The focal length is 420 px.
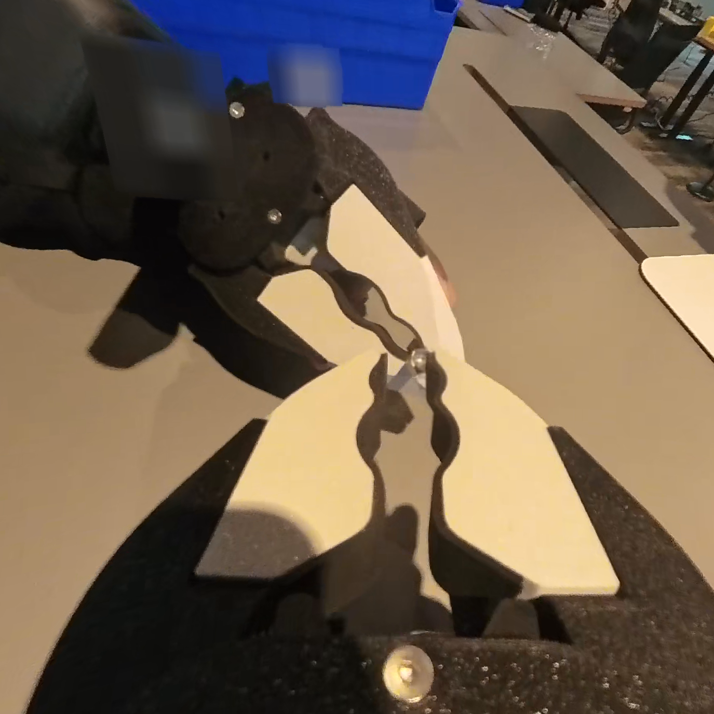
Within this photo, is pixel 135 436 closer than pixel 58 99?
No

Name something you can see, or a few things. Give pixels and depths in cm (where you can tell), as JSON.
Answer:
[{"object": "grey table", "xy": [555, 205], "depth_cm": 41.6}, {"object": "nut", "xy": [417, 359]}]

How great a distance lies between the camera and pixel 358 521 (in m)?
0.070

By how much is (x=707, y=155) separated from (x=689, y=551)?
508.2 centimetres

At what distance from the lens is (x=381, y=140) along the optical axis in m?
0.436

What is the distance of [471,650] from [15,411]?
0.240 metres

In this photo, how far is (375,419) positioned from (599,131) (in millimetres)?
655

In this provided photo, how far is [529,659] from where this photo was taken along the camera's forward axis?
4.5 centimetres

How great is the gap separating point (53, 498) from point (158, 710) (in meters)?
0.183

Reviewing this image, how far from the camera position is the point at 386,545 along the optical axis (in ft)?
0.639

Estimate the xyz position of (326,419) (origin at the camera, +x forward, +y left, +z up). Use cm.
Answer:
(9.4, 0.5, -1.4)

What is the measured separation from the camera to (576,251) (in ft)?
1.218

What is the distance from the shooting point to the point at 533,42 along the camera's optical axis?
245.2cm

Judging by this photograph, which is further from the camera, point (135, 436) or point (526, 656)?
point (135, 436)

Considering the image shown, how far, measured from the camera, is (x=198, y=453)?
0.701 feet

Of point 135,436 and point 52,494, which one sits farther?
point 135,436

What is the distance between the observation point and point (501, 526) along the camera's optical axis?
2.58 inches

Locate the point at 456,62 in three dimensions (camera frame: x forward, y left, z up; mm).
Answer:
(615, -151, 421)
